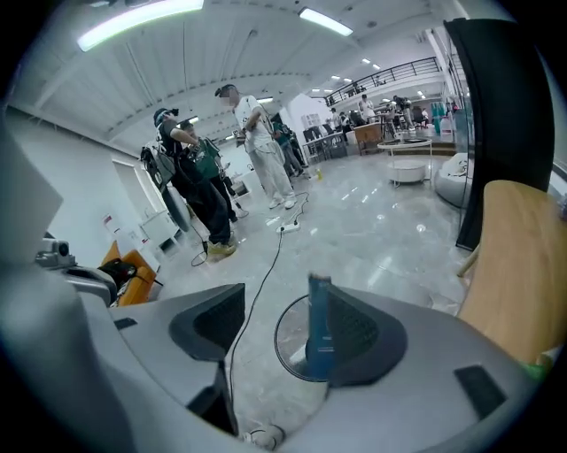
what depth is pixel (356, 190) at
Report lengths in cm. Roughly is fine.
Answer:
Approximately 146 cm
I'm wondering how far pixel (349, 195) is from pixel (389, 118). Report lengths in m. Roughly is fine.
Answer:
Approximately 3.38 m
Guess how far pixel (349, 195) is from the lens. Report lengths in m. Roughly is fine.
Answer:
Approximately 1.42 m
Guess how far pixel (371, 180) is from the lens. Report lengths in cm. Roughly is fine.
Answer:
Approximately 157 cm
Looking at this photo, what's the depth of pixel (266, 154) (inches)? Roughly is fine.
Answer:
Approximately 57 in
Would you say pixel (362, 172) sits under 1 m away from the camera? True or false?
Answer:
False
